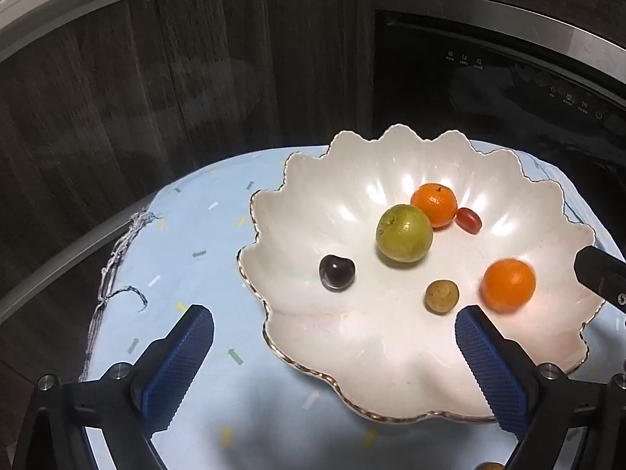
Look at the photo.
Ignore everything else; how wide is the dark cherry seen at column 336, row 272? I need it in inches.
1.1
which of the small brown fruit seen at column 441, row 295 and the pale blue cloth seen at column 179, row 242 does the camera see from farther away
pale blue cloth
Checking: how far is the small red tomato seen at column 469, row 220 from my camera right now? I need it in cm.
27.7
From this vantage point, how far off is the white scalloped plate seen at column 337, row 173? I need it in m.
0.297
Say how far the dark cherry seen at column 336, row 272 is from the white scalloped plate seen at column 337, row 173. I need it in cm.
10.8
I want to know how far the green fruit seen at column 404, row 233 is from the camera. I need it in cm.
23.2
